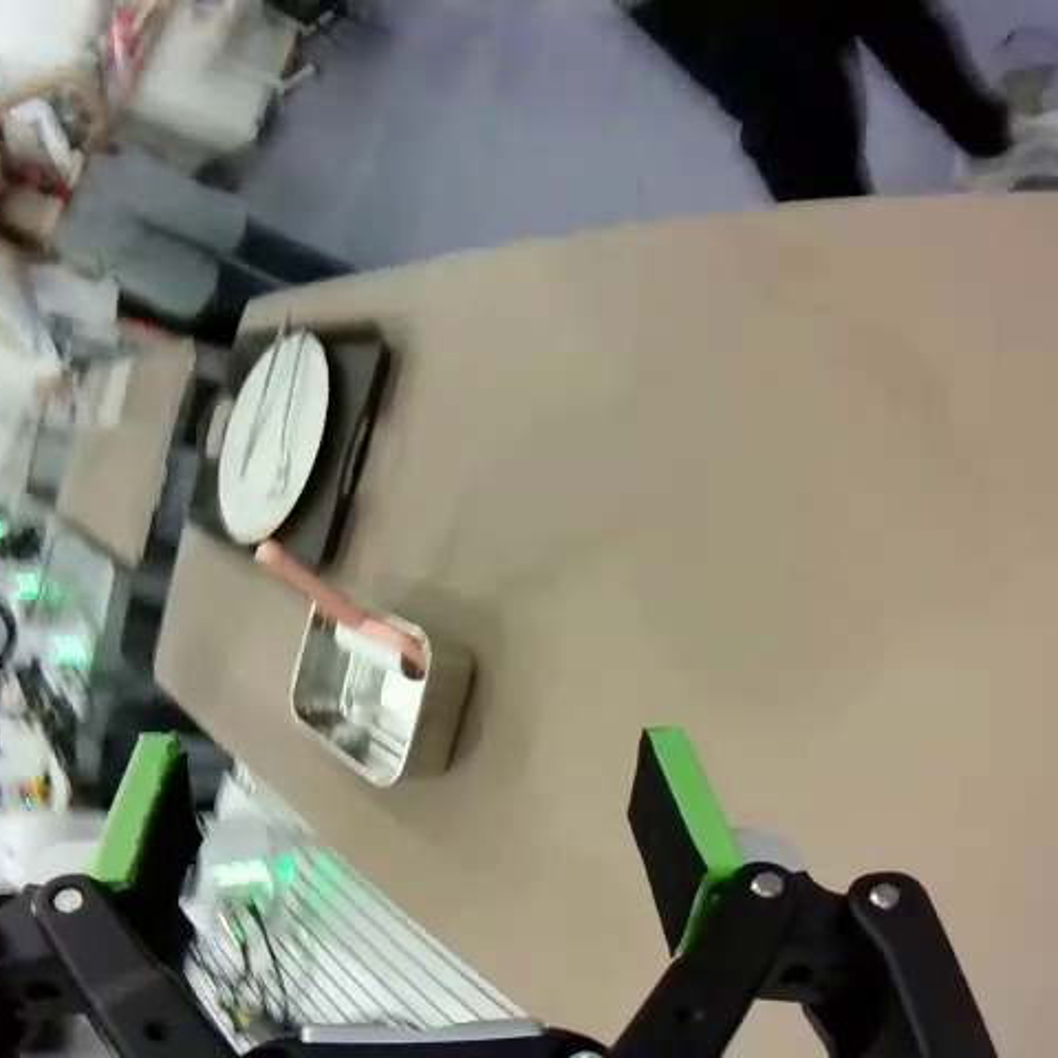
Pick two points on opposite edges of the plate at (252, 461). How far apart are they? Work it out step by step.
Real span ≈ 26.8 cm
Opposite edges: (240, 543), (306, 331)
Span in pixels = sqrt((306 - 240)^2 + (543 - 331)^2) = 222 px
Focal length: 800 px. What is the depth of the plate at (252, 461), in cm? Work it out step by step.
Depth = focal length * real span / span in pixels = 800 * 26.8 / 222 = 96.6 cm
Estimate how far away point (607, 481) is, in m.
0.56
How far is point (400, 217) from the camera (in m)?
2.81
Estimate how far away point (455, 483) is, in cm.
68.8
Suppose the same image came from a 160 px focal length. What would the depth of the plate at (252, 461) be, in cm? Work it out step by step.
Depth = focal length * real span / span in pixels = 160 * 26.8 / 222 = 19.3 cm
